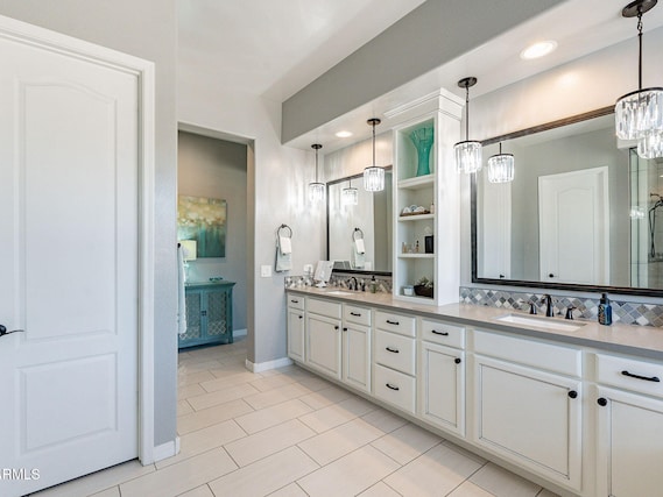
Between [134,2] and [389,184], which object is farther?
[389,184]

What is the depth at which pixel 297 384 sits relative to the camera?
3279mm

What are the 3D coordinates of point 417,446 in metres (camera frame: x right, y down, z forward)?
(0.59, 1.37, 2.24)

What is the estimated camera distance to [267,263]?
3.68 meters

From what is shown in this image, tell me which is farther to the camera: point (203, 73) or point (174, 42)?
point (203, 73)

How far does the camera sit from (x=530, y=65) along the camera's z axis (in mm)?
2203

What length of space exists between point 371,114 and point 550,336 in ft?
7.48

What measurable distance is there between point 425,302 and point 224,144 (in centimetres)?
403

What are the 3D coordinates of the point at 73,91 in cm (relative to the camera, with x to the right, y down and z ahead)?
(-149, -91, 186)

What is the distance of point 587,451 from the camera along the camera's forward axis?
1.61 meters

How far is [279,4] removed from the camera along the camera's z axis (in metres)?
2.27

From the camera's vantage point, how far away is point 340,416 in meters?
2.65

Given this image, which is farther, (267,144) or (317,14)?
(267,144)

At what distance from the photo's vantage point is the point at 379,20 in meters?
2.44

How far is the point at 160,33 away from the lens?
2.09 m

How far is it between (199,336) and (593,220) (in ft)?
14.7

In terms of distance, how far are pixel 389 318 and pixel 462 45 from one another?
6.44 feet

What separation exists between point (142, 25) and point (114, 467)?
2.77 m

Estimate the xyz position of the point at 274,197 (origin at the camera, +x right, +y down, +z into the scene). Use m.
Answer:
(-0.66, -0.59, 3.74)

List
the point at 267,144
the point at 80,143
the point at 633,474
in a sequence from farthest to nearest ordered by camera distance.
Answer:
the point at 267,144 > the point at 80,143 > the point at 633,474

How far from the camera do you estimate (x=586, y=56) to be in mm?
2082

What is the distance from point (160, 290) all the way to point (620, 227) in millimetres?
2903

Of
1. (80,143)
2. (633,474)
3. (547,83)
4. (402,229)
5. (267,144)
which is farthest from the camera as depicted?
(267,144)
